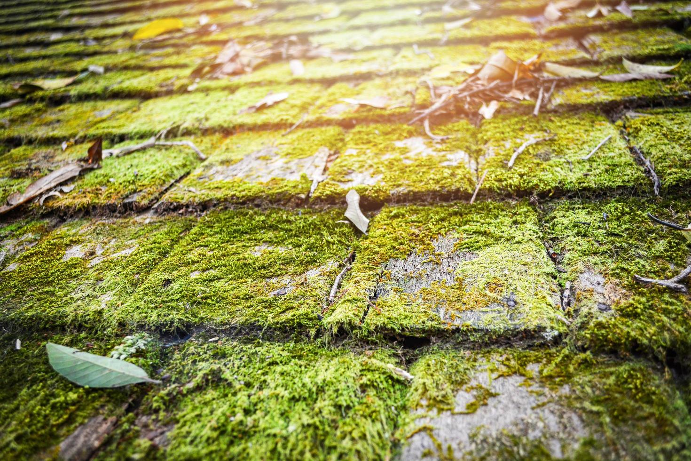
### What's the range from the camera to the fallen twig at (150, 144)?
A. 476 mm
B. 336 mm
A. 476 mm

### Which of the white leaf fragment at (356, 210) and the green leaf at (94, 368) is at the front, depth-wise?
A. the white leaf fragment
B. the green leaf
B. the green leaf

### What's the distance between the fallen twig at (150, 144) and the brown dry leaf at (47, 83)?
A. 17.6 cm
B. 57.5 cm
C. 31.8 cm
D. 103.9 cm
C. 31.8 cm

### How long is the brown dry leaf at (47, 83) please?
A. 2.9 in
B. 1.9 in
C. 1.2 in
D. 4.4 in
D. 4.4 in

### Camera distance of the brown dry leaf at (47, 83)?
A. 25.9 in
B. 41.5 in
A. 25.9 in

